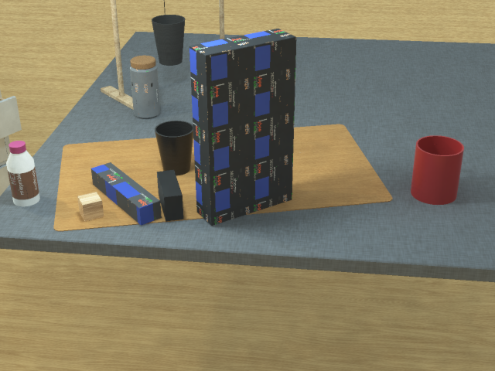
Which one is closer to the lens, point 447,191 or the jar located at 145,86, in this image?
Measured from the camera, the closer of point 447,191 and the jar located at 145,86 is point 447,191.

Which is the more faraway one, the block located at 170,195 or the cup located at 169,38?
Of the block located at 170,195 and the cup located at 169,38, the one farther from the camera is the cup.

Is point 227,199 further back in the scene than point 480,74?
Nope

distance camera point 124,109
Looking through the camera, point 124,109 is about 1.83m away.

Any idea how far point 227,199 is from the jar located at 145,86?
The 3D distance between point 227,199 and the jar located at 145,86 comes to 0.50m.

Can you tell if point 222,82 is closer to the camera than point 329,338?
Yep

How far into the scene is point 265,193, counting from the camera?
From where the picture was taken, point 265,193 is about 1.39m away.

